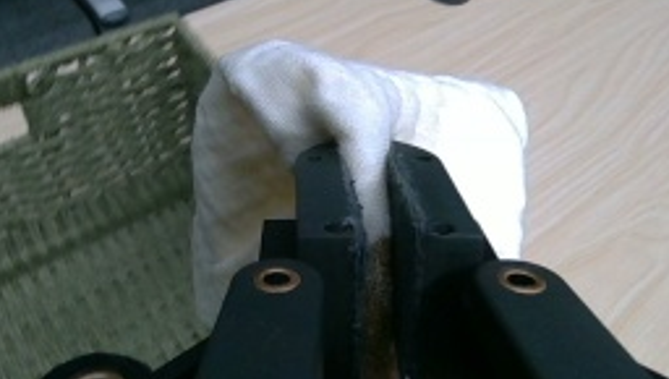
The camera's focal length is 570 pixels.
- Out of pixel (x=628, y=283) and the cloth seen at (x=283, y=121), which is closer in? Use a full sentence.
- Of pixel (x=628, y=283) and the cloth seen at (x=283, y=121), nearest the camera position is the cloth seen at (x=283, y=121).
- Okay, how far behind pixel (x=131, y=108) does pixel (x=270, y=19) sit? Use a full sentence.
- Taking pixel (x=131, y=108) as the reference, pixel (x=270, y=19) is farther away by 16.0 centimetres.
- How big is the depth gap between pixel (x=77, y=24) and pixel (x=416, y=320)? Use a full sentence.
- The distance from the camera to pixel (x=77, y=24) exceeds that to pixel (x=416, y=320) by 127.6 centimetres.
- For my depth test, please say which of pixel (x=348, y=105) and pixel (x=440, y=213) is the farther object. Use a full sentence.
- From the camera's viewpoint, the farther of pixel (x=348, y=105) and pixel (x=440, y=213) is pixel (x=348, y=105).
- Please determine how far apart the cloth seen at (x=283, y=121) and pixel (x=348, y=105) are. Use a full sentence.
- The vector from the cloth seen at (x=283, y=121) to pixel (x=348, y=105) has a length of 1.6 centimetres.
